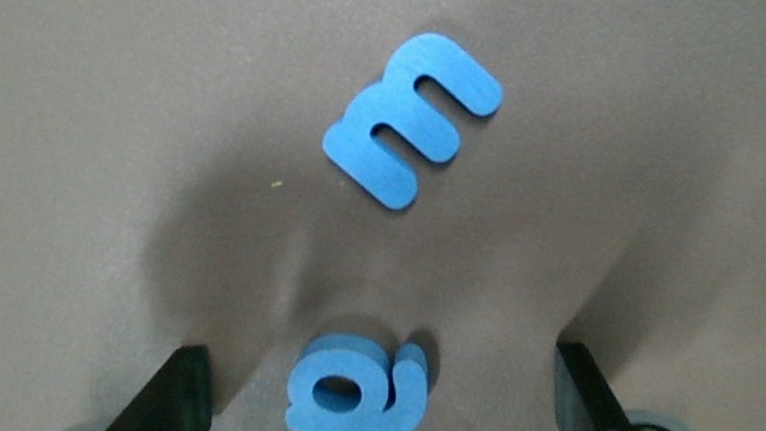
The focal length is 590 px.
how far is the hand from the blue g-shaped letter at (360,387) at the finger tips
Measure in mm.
18 mm

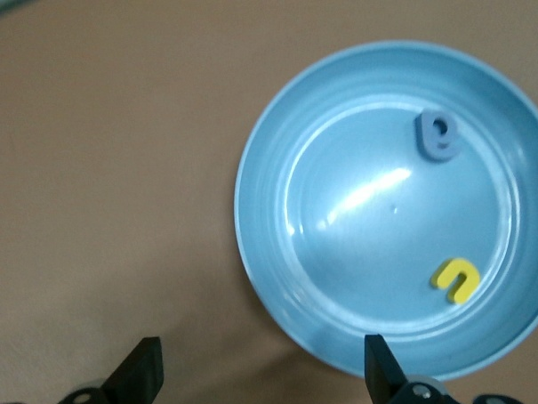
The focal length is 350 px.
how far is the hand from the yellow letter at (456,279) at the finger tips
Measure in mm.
127 mm

